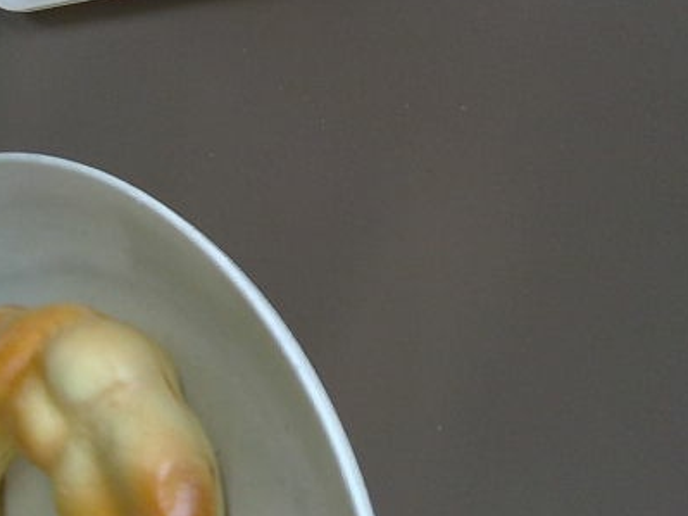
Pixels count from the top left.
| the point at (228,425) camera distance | 7 inches. |
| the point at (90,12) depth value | 17 inches. |
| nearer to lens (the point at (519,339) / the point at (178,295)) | The point at (178,295). |
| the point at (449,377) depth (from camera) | 14 inches. |
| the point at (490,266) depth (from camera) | 14 inches. |
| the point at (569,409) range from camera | 13 inches. |
